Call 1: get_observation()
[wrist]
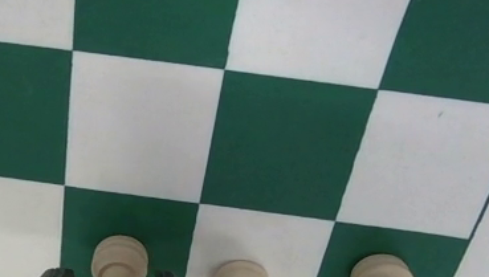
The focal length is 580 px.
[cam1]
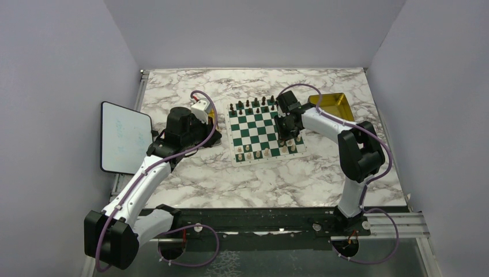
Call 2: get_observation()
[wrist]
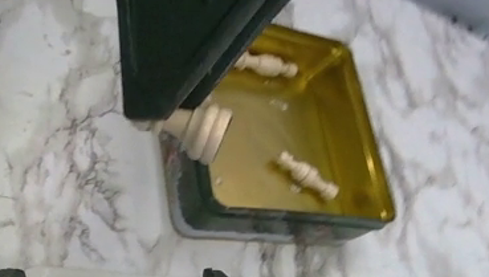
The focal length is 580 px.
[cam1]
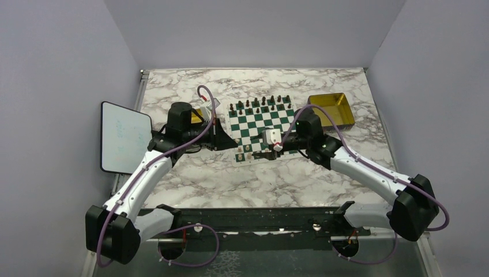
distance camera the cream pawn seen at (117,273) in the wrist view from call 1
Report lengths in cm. about 15.0 cm
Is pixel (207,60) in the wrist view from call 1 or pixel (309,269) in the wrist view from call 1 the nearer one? pixel (207,60) in the wrist view from call 1
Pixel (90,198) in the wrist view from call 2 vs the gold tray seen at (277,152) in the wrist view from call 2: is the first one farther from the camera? no
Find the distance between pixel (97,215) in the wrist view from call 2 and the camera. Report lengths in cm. about 37.7 cm
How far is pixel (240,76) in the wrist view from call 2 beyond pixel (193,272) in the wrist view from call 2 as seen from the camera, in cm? about 11.8 cm
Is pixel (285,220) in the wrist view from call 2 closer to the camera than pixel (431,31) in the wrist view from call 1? no
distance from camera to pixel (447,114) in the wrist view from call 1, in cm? about 15.2 cm
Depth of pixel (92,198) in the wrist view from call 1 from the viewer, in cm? about 15.2 cm
